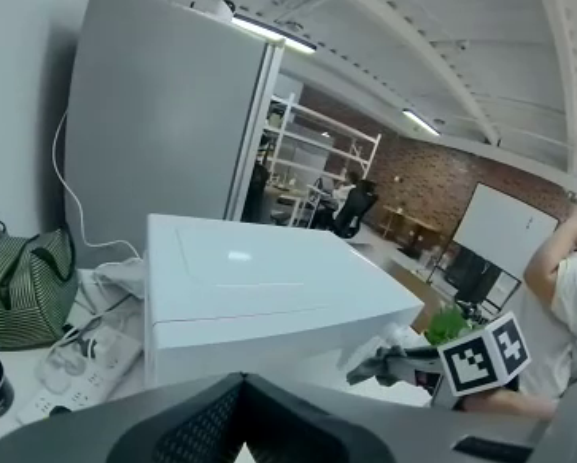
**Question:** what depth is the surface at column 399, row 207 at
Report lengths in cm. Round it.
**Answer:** about 454 centimetres

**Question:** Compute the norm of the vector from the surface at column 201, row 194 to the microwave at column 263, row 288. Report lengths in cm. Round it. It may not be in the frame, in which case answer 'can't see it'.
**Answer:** about 53 centimetres

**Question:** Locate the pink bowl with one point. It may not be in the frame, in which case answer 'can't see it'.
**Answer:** can't see it

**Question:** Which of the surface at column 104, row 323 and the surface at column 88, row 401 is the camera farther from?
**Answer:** the surface at column 104, row 323

